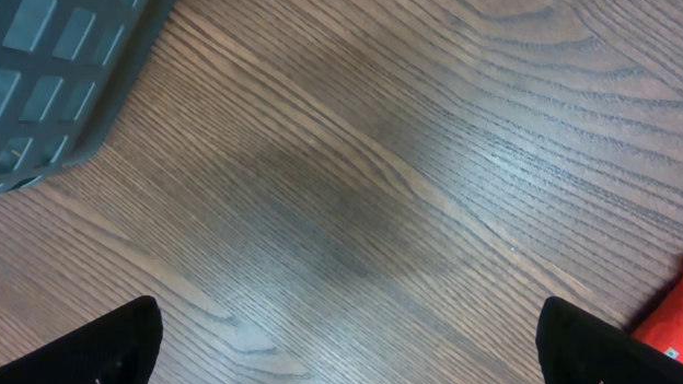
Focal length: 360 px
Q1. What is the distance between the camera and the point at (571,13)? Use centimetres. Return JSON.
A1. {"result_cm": 20.7}

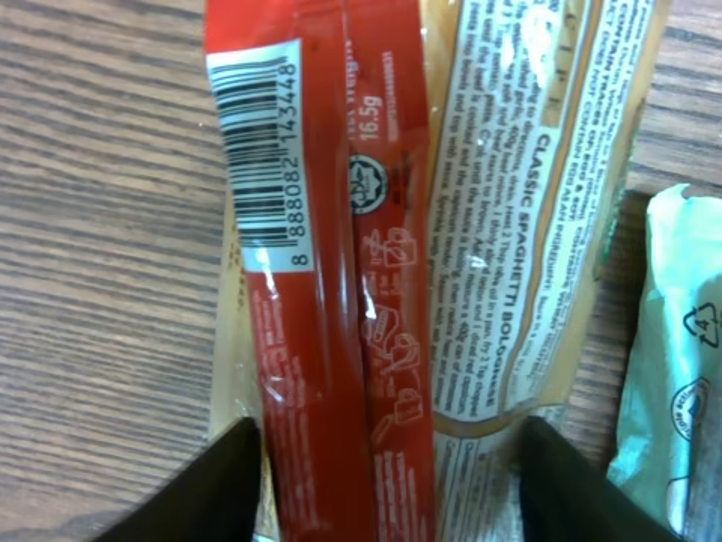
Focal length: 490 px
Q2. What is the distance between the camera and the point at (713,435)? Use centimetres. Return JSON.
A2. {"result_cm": 8.9}

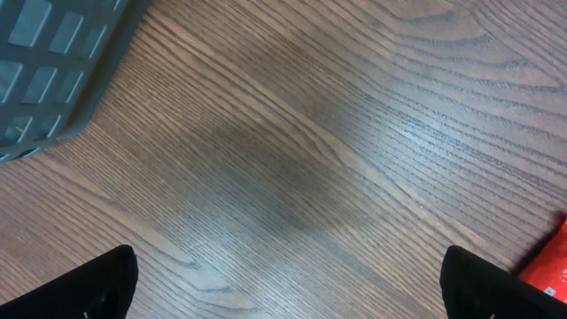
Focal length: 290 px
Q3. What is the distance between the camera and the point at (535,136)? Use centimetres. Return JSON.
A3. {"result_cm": 20.9}

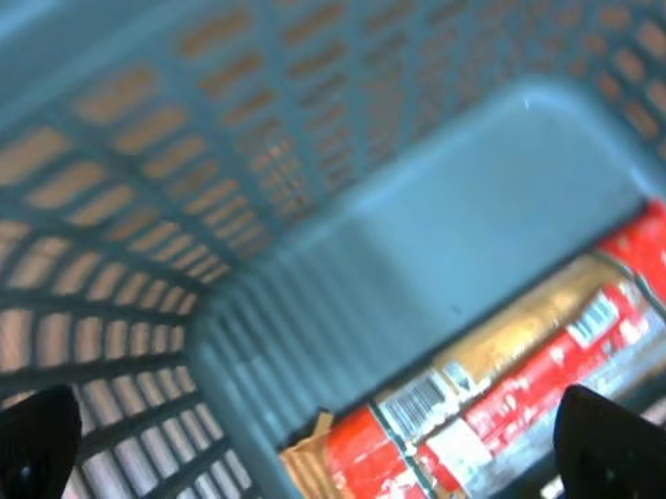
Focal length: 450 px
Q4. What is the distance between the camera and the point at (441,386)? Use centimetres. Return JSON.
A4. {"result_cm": 28.6}

